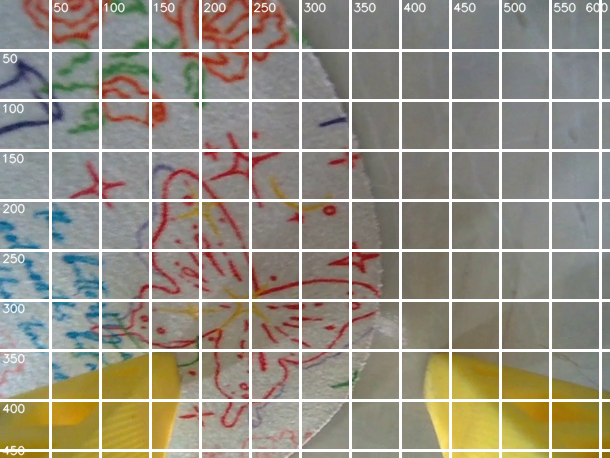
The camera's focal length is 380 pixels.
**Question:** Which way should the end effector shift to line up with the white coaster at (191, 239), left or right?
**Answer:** left

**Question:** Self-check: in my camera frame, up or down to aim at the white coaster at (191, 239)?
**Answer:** up

